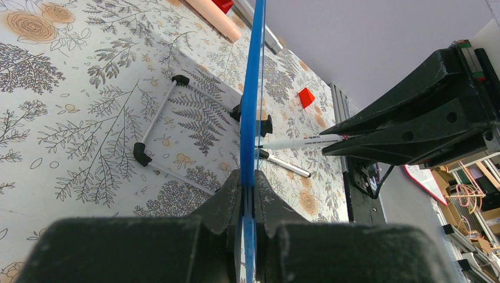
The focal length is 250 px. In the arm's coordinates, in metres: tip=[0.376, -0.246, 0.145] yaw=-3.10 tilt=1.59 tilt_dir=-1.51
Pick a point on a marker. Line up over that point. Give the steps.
Marker: pixel (301, 171)
Going straight down, the gripper lands at: (159, 242)
Error right in the picture ≈ 0.206 m
Error up in the picture ≈ 0.167 m
Picture right, in the arm's axes = (cos(yaw), sin(yaw)) = (cos(-3.10), sin(-3.10)) = (-0.999, -0.042)
Picture up, in the arm's axes = (-sin(yaw), cos(yaw)) = (0.042, -0.999)
Move = error right * picture right + error up * picture up = 0.206 * (-0.999, -0.042) + 0.167 * (0.042, -0.999) = (-0.199, -0.175) m
New position = tip + move = (0.376, -0.246) + (-0.199, -0.175) = (0.177, -0.421) m
Length of the move = sqrt((-0.199)^2 + (-0.175)^2) = 0.265 m
Lined up already (within 0.02 m)? 0.265 >= 0.02, so no
